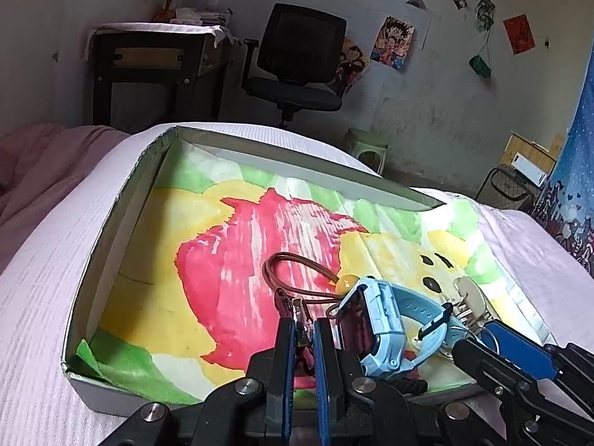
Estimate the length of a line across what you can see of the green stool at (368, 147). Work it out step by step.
Real size ≈ 29.0 cm
Endpoints: (346, 132), (386, 160)
Apparent size = √((386 - 346)² + (160 - 132)²) = 49 px
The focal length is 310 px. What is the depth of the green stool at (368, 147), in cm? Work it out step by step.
Distance = focal length · real size / apparent size = 310 · 29.0 / 49 = 183.5 cm
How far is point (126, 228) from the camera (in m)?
0.157
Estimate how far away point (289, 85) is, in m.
1.482
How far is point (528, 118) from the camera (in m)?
2.030
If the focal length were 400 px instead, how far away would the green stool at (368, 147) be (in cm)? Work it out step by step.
Distance = focal length · real size / apparent size = 400 · 29.0 / 49 = 236.7 cm
